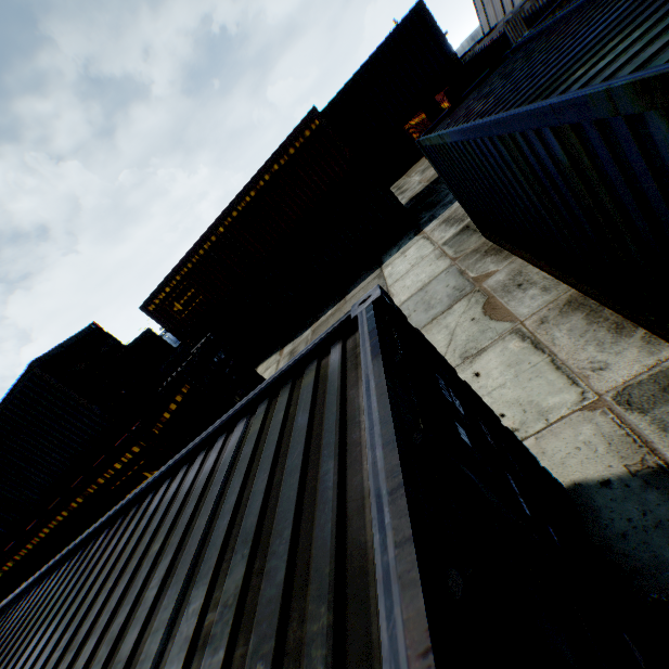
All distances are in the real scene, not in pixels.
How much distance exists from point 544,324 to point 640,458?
2515mm

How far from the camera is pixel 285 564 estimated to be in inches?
55.5

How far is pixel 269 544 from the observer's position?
63.5 inches

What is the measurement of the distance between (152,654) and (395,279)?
1116 centimetres

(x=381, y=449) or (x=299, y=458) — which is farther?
(x=299, y=458)

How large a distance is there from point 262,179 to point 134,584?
14.7m

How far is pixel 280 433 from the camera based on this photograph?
7.77ft

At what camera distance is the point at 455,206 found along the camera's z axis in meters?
12.6

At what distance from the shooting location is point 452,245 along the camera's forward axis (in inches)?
404

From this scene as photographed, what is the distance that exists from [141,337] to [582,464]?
3175 centimetres

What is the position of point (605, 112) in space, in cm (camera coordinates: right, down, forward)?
(179, -146, 228)

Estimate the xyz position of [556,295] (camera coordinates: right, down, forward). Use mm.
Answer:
(3649, -642, 5669)

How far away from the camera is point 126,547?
10.2ft

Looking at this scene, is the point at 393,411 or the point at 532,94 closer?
the point at 393,411

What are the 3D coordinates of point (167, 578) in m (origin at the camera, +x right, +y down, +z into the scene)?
(-1.02, 1.49, 2.11)

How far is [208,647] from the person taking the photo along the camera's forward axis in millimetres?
1395

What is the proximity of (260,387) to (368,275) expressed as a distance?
1203cm

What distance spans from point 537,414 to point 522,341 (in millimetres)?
1490

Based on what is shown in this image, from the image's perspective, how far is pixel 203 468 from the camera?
307 cm

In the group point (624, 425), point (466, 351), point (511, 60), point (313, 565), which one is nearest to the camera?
point (313, 565)

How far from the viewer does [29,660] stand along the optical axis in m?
2.79

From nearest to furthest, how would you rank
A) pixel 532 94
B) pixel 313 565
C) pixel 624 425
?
pixel 313 565 → pixel 624 425 → pixel 532 94

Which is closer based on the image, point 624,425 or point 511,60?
point 624,425
